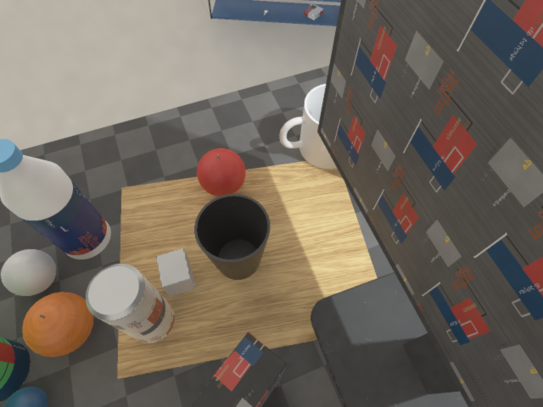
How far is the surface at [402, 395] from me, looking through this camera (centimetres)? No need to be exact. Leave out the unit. 40
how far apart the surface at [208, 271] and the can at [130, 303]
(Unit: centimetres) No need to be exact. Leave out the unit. 16
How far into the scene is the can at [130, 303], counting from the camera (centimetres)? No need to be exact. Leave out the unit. 32
